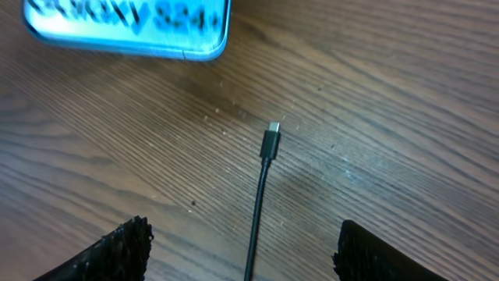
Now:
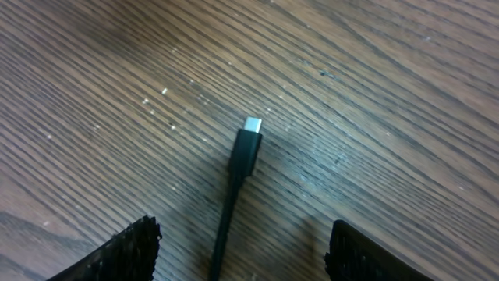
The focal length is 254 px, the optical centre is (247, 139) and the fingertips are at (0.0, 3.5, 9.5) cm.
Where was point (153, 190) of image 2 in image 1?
[213, 172]
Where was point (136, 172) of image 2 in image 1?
[203, 162]
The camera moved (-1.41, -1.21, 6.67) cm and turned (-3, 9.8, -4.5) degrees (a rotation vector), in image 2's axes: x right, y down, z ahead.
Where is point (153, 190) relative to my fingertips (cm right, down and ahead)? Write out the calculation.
Match in image 1: (213, 172)
Lens distortion: small
Corrected for the turn = (213, 172) rotated by (3, -9.8, 4.5) degrees = (166, 155)
Disparity in y = 155 − 190 = -35 px
Pixels from centre = 155 − 139 = 16 px
Depth = (focal length × move down − pixels from centre × move ahead) / disparity = (254 × (-1.21) − 16 × 6.67) / (-35) = (-307.34 − 106.72) / (-35) = -414.06 / (-35) = 11.8 cm
Right of the camera = (x − centre x) × depth / focal length = (153 − 247) × 11.8 / 254 = -4.4 cm
Down from the camera = (y − centre y) × depth / focal length = (190 − 139) × 11.8 / 254 = 2.4 cm
From the fingertips = (right, down, depth) − fingertips = (-4.4, 2.4, 11.8) − (0.0, 3.5, 9.5) = (-4.4, -1.1, 2.3) cm
Would closing now pinch that exact spot? no
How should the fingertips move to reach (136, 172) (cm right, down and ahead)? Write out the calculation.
Match in image 1: (203, 162)
Lens distortion: small
Corrected for the turn = (203, 162) rotated by (3, -9.8, 4.5) degrees = (155, 144)
Disparity in y = 144 − 172 = -28 px
Pixels from centre = 144 − 139 = 5 px
Depth = (focal length × move down − pixels from centre × move ahead) / disparity = (254 × (-1.21) − 5 × 6.67) / (-28) = (-307.34 − 33.35) / (-28) = -340.69 / (-28) = 12.2 cm
Right of the camera = (x − centre x) × depth / focal length = (136 − 247) × 12.2 / 254 = -5.3 cm
Down from the camera = (y − centre y) × depth / focal length = (172 − 139) × 12.2 / 254 = 1.6 cm
From the fingertips = (right, down, depth) − fingertips = (-5.3, 1.6, 12.2) − (0.0, 3.5, 9.5) = (-5.3, -1.9, 2.7) cm
Would closing now pinch that exact spot? no
